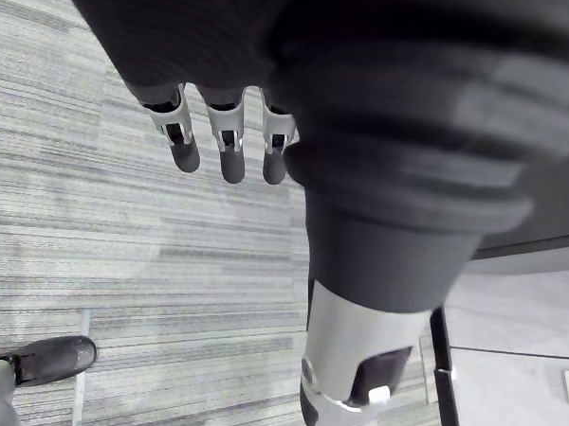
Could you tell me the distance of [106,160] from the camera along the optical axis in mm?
567

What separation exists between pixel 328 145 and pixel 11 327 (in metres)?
0.618

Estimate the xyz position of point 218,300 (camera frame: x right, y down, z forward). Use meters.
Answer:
(-0.143, 0.190, 0.619)

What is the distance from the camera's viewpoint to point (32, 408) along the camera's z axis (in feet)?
1.429

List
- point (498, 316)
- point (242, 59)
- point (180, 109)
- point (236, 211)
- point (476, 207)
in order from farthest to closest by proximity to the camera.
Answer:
point (498, 316) → point (236, 211) → point (180, 109) → point (242, 59) → point (476, 207)

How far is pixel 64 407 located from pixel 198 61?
617 millimetres

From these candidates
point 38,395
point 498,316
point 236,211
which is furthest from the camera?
point 498,316

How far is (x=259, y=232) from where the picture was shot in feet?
2.315

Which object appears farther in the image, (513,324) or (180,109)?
(513,324)

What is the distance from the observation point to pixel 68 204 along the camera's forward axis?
519mm

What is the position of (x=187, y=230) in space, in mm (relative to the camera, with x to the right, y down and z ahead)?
(-210, 37, 617)

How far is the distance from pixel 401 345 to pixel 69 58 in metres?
0.763

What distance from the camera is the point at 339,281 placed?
61 mm

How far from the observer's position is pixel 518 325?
808mm

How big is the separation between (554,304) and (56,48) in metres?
1.307

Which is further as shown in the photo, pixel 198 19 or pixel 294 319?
pixel 294 319

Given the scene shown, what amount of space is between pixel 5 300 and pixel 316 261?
23.71 inches

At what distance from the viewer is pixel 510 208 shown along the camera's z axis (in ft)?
0.169

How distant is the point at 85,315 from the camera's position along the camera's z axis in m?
0.496

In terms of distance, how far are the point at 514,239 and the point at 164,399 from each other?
0.667m

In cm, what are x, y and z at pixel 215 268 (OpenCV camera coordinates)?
(-15.2, 12.2, 63.0)

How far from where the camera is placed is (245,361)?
2.037 feet

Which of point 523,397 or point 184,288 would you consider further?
point 523,397
